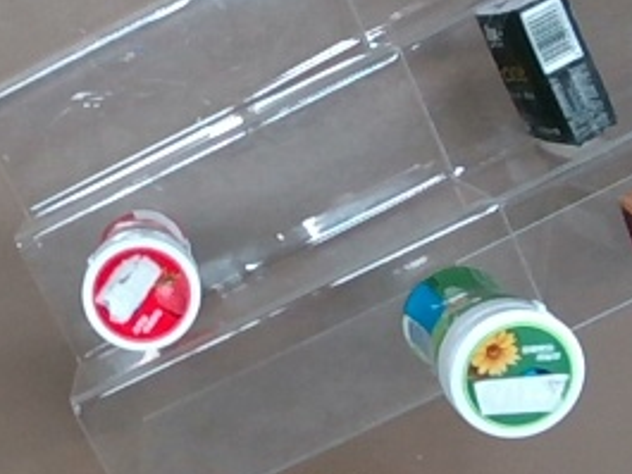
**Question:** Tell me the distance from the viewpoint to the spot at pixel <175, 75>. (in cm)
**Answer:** 55.1 centimetres

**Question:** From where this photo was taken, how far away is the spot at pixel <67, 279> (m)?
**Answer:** 0.564 metres

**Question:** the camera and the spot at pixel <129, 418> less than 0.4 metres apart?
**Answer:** no

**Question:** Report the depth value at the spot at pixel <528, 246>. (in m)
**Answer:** 0.489 metres

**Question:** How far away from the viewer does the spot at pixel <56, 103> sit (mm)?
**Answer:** 544 millimetres

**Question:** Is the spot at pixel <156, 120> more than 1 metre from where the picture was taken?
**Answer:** no

